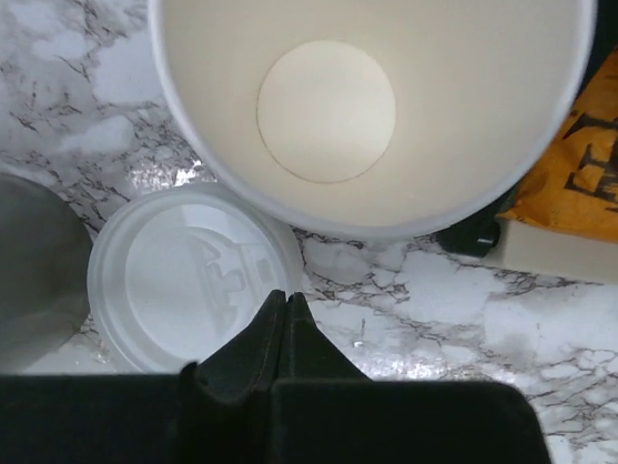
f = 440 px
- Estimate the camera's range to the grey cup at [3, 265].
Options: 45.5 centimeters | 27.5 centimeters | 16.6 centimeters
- 16.6 centimeters
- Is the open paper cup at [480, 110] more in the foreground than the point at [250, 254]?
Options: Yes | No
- Yes
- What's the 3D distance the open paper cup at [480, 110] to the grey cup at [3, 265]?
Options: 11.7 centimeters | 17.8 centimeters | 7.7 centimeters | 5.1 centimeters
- 17.8 centimeters
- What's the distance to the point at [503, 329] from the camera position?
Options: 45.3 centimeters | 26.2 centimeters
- 26.2 centimeters
